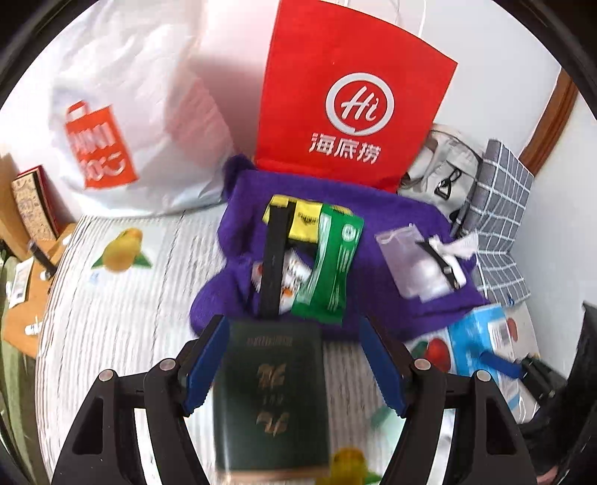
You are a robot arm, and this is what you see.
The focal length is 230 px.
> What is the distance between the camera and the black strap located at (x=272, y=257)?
23.6cm.
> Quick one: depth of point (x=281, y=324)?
16.0cm.
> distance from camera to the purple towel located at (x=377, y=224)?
32.8cm.
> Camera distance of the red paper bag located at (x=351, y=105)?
21.8cm.
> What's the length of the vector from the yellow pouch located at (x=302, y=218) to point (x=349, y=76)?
18.3cm.
